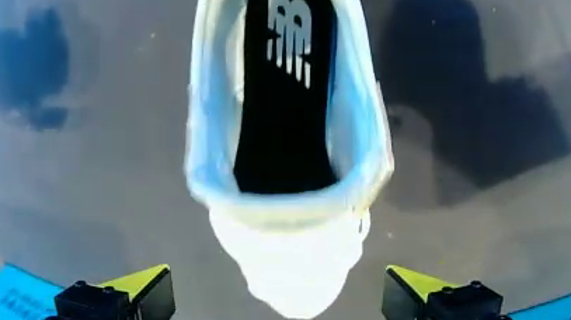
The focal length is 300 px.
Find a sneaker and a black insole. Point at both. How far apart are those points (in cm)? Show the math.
Sneaker: pixel (292, 122), depth ≈ 18.5 cm
Black insole: pixel (289, 14), depth ≈ 16.2 cm
Gap across the image ≈ 6.3 cm
Depth gap = 18.5 - 16.2 = 2.3 cm
Total distance = √(gap across the image² + depth gap²) = √(6.3² + 2.3²) = 6.7 cm
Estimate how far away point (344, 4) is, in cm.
12.2
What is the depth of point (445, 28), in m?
0.191
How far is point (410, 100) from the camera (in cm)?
21.3
